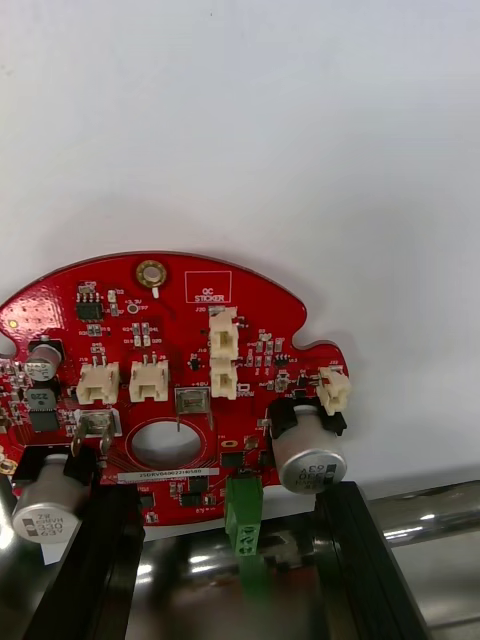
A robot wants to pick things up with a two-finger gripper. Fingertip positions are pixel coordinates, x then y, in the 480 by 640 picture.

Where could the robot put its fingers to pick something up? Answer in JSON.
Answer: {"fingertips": [[223, 463], [408, 374]]}

